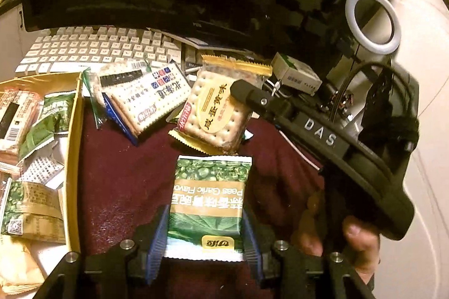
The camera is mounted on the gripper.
Let's figure out how wide the green pea packet located at x=209, y=186 is.
A. 0.028m B. 0.044m
Answer:
B
Estimate the camera's range to the green pea packet located at x=209, y=186.
A. 0.069m B. 0.119m C. 0.207m
Answer:
B
